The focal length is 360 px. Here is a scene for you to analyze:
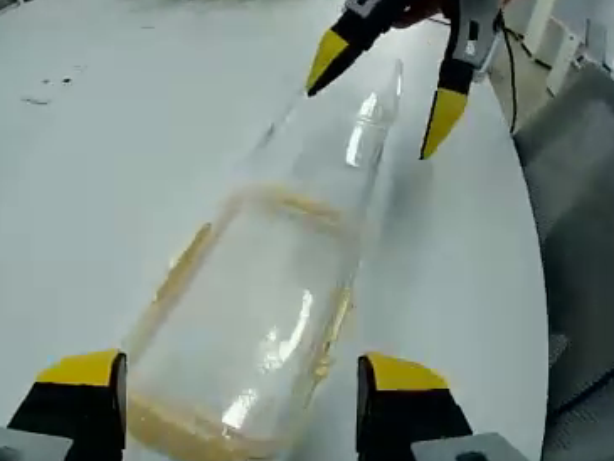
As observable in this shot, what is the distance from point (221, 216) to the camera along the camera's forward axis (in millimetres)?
263

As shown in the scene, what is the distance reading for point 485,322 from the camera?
246 millimetres

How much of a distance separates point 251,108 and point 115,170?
0.531 feet

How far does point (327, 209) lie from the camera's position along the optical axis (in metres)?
0.287

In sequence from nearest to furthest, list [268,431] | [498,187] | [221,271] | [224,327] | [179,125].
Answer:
[268,431] → [224,327] → [221,271] → [179,125] → [498,187]

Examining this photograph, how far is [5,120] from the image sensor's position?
292 millimetres

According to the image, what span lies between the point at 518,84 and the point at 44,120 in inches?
145.75

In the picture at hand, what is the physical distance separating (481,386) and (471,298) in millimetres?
71

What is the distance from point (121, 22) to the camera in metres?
0.502

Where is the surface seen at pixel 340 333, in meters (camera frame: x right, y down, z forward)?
(0.023, 0.066, 0.223)

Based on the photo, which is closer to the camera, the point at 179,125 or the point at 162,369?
the point at 162,369

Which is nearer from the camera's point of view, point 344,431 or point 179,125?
point 344,431

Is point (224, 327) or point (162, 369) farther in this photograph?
point (224, 327)

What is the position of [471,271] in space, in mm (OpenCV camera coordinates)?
(139, 37, 274)

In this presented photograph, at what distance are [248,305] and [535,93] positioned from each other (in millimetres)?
3748

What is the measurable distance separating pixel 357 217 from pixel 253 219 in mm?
84

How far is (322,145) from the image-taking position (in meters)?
0.341

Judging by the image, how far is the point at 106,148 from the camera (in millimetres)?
289

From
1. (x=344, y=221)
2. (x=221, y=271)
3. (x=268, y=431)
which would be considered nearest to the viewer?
(x=268, y=431)

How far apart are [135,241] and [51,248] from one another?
68 millimetres

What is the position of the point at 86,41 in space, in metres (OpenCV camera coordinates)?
(-0.355, -0.310, 0.442)

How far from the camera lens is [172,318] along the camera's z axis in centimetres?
20.7

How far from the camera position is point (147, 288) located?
21.5cm
